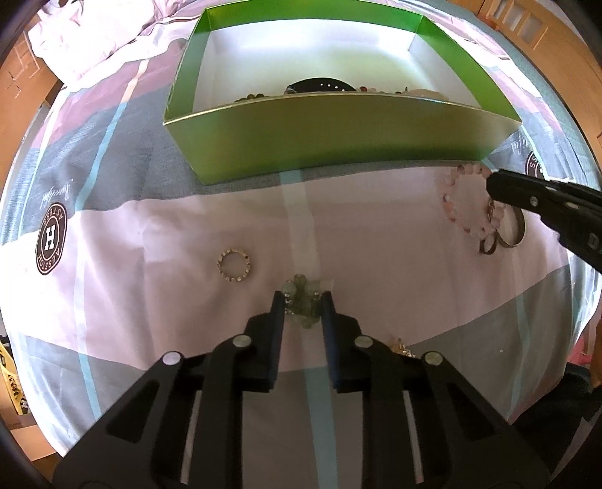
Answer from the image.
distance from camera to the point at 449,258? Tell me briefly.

From the viewpoint of this photo, the point at 449,258 is 15.2 centimetres away.

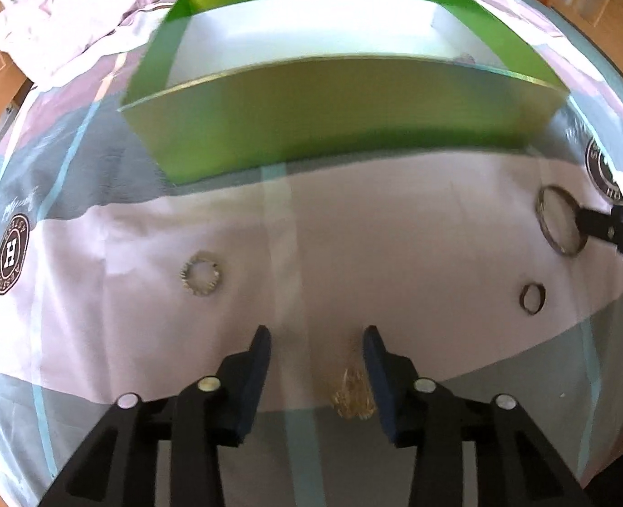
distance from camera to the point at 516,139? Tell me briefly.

From the viewpoint of this photo, the point at 516,139 is 15.9 centimetres away.

